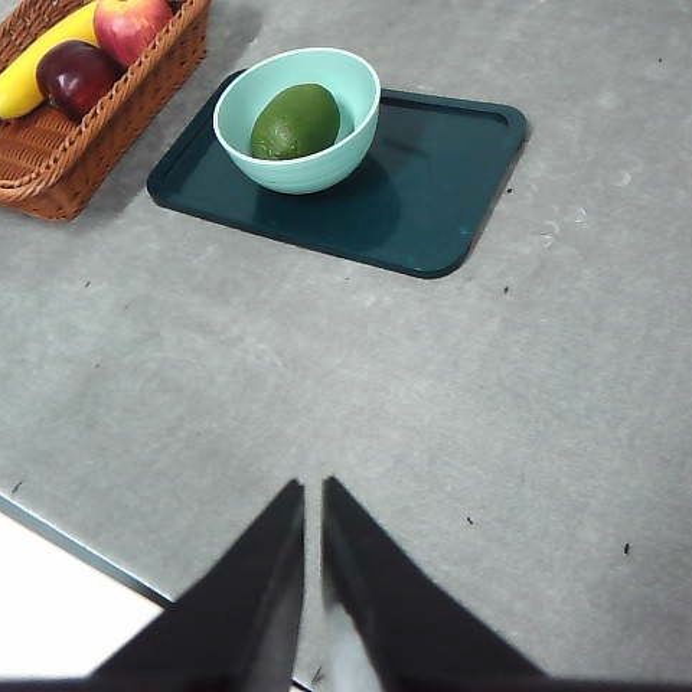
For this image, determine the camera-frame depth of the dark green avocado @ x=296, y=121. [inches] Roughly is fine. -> Roughly 18 in from the viewpoint.
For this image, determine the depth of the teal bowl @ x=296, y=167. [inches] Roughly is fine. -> Roughly 17 in from the viewpoint.
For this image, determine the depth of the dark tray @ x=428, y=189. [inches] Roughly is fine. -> Roughly 18 in from the viewpoint.
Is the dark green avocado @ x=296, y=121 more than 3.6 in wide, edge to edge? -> No
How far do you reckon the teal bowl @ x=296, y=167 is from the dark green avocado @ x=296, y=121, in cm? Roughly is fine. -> About 4 cm apart.
